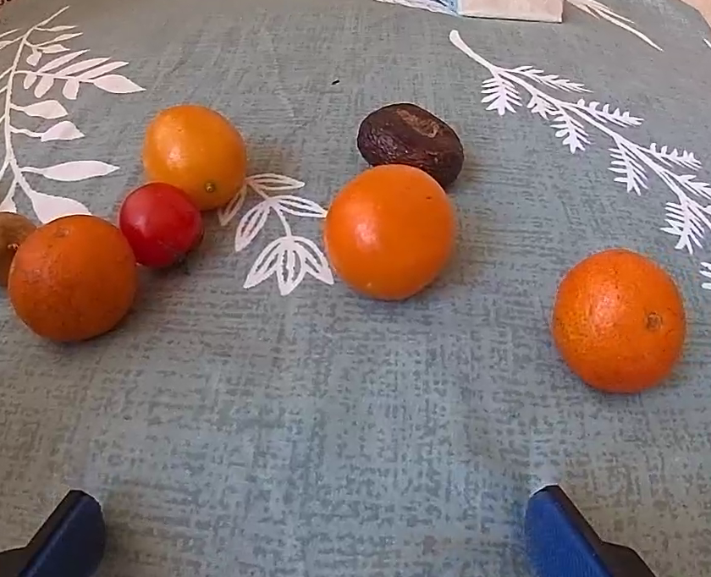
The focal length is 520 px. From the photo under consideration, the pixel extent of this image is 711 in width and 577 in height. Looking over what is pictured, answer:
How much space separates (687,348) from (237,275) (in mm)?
151

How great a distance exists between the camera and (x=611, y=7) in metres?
0.41

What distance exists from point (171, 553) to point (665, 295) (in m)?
0.14

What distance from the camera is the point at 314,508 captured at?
0.11 metres

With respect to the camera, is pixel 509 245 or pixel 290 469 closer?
pixel 290 469

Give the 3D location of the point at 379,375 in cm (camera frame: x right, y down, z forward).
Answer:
(0.6, 2.3, 13.6)

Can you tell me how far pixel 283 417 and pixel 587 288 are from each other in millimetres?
86

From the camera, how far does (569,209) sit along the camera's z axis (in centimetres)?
19.2

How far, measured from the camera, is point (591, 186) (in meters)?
0.20

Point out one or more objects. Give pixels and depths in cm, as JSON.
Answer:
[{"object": "leaf-print tablecloth", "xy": [316, 431], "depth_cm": 12.4}, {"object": "tomato", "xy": [160, 223], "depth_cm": 15.5}]

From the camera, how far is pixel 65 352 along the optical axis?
0.14 m

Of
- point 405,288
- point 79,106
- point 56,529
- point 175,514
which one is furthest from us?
point 79,106

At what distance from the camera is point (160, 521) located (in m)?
0.10

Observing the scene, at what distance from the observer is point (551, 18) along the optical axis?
34.8cm

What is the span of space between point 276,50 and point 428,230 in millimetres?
202

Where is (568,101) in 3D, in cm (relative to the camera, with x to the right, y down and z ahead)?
(11.6, -10.3, 25.5)

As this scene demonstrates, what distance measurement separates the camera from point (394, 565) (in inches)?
3.95

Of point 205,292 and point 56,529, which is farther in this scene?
point 205,292
